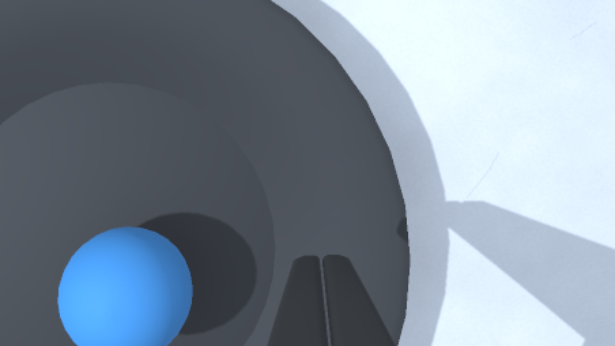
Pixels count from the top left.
Input: how much do we translate the arm in the plane at right angles to the fingers to target the ball
Output: Left 53mm, down 20mm.
Input: Distance the end effector must still advance to come level with the ball?
Output: ~11mm.
Input: how far left or right do the fingers have to go to be in line with pixel (x=373, y=181)
Output: Right 19mm.
Input: would 100mm of forward travel leave the gripper short of the plate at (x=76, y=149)
Output: No.
Input: Is the separation between pixel (x=453, y=294) and the tool tip below 180mm?
Output: Yes.
Input: Which direction along each gripper axis, and how far, to get the fingertips on pixel (x=596, y=42)?
Output: Right 97mm, up 28mm, forward 76mm.
Input: I need to center on the plate. Shift left or right?
Output: Left.
Input: how far do the fingers have to go forward to get to pixel (x=373, y=181)
Output: ~42mm.
